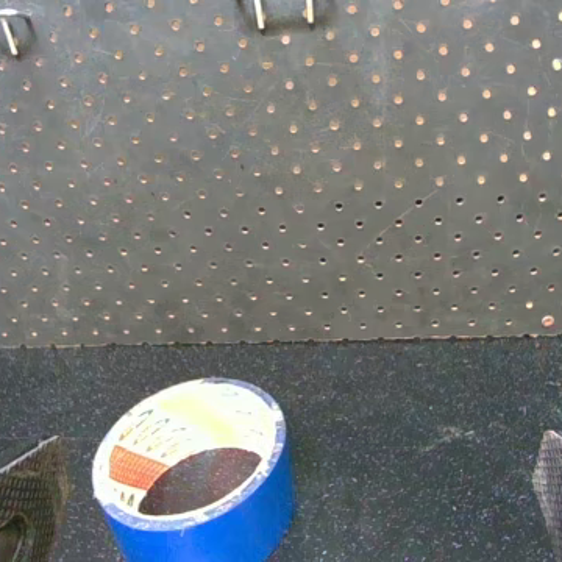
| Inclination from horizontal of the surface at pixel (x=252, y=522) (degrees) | 90 |
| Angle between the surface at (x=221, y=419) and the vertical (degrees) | 0 |
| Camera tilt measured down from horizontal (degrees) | 30 |
